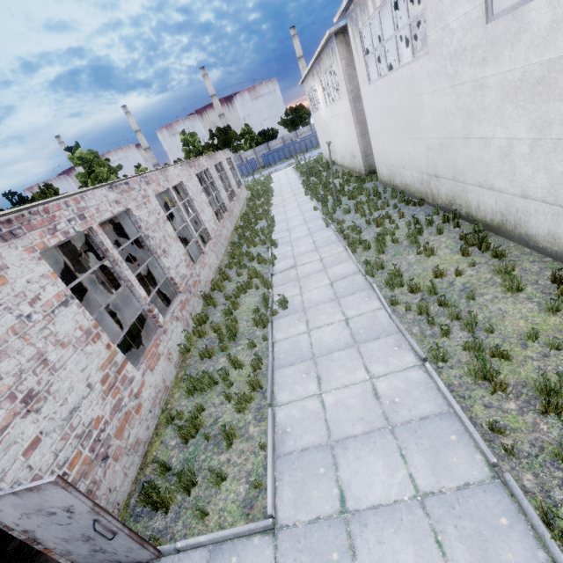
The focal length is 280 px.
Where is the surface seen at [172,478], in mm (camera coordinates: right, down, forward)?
(-1987, 3612, 5148)

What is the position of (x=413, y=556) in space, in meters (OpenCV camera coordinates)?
(1.52, 3.15, 3.23)

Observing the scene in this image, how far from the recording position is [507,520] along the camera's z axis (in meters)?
3.20

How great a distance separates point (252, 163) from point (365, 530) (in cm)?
5225

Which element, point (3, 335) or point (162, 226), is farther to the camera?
point (162, 226)

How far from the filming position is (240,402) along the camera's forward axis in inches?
230

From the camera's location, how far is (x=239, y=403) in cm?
590

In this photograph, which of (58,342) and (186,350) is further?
(186,350)

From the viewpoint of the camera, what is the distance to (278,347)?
7.21 m

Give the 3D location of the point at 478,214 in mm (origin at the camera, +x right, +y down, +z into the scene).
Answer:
(5915, -2025, 8469)

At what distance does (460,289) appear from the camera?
662 cm

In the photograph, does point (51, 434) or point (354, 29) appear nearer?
point (51, 434)

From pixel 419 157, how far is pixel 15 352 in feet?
41.9

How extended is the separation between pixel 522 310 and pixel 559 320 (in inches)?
22.4

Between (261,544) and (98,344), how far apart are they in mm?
4533

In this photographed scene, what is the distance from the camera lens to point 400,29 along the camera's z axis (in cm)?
923

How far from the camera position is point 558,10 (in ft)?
15.1

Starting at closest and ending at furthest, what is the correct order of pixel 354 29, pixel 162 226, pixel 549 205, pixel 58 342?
pixel 58 342 < pixel 549 205 < pixel 162 226 < pixel 354 29

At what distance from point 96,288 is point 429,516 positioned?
11.4m

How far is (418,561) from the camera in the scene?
10.4 ft

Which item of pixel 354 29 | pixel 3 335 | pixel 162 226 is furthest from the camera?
pixel 354 29

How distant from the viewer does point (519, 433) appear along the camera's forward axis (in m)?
3.86

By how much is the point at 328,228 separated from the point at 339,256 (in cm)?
331
